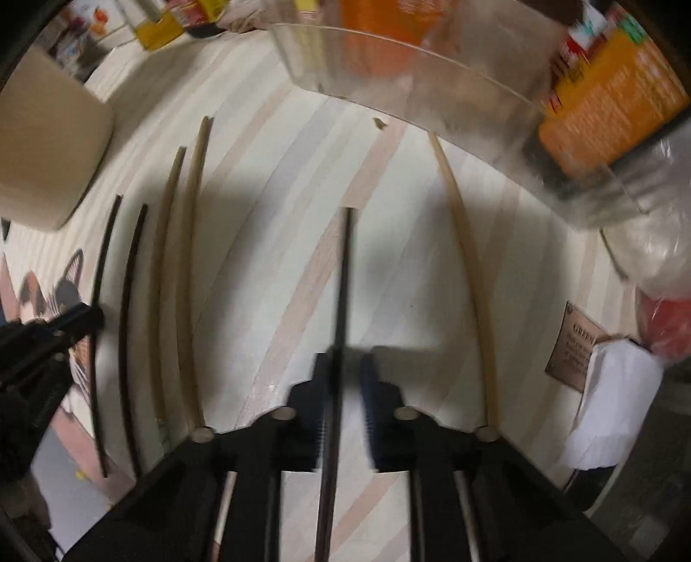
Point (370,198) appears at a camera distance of 13.6 centimetres.
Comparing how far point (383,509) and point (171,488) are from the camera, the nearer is point (171,488).
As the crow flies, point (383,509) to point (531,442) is 10.7 centimetres.
